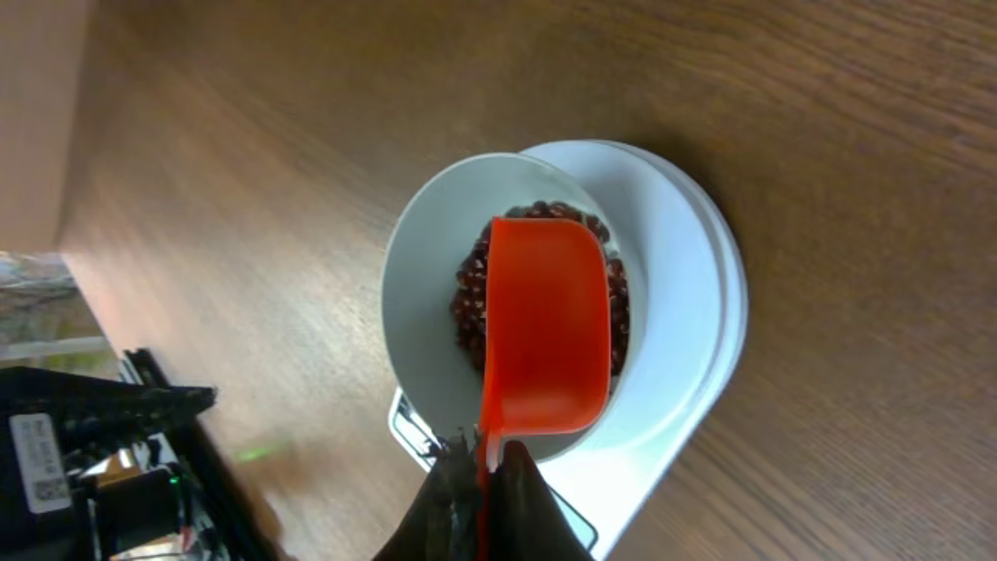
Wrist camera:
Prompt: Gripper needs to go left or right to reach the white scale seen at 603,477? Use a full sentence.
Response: Relative to my fingers, the white scale seen at 603,477 is on my right.

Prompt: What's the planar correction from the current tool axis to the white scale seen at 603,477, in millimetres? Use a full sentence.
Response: In the gripper's frame, pointing the fingers straight at the white scale seen at 603,477 calls for a shift of 51 mm right and 111 mm down.

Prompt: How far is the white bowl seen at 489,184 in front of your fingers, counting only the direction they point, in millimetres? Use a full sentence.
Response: The white bowl seen at 489,184 lies ahead of the gripper tips, along the gripper axis, by 141 mm.

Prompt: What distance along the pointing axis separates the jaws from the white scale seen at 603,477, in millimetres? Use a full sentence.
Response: Along the gripper's pointing direction, the white scale seen at 603,477 lies ahead of the fingertips by 105 mm.

